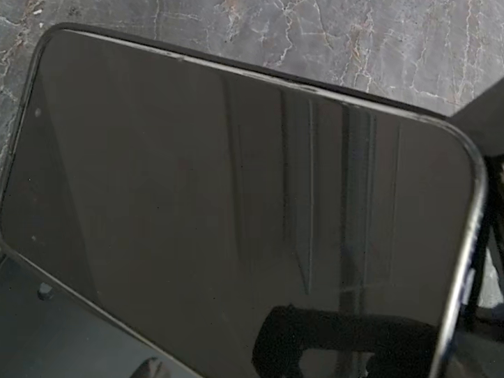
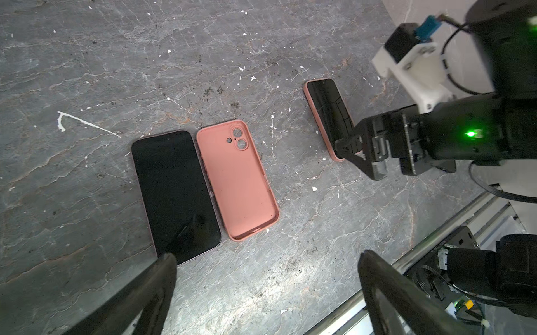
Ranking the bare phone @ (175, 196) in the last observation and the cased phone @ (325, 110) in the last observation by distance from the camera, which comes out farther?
cased phone
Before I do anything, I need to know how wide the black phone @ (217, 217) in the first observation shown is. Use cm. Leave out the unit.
7.2
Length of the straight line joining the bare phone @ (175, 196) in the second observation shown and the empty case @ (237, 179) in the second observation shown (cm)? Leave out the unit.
7.9
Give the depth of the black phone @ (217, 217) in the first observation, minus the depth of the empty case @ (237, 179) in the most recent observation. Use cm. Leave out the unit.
-14.5
